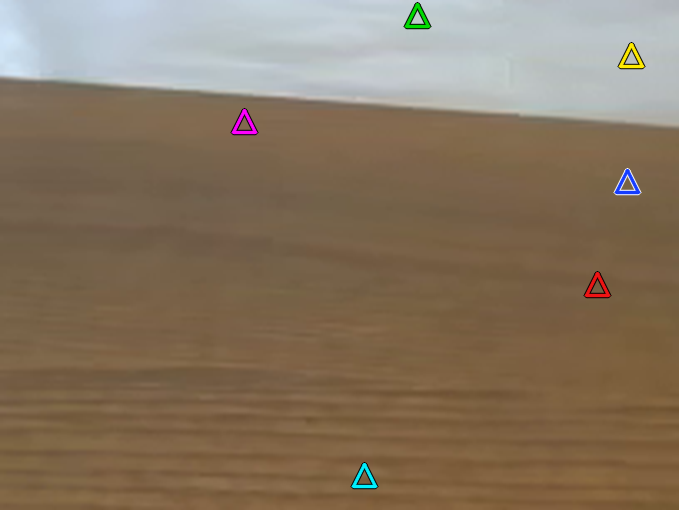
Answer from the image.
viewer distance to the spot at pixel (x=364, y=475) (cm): 37.5
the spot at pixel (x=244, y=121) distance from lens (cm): 62.2
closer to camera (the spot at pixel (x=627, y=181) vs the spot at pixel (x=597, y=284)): spot at pixel (x=597, y=284)
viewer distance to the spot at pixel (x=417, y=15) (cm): 62.9
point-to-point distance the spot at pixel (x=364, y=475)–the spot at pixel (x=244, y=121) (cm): 29.6
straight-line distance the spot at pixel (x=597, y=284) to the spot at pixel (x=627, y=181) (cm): 11.3
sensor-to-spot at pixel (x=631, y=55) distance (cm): 63.5
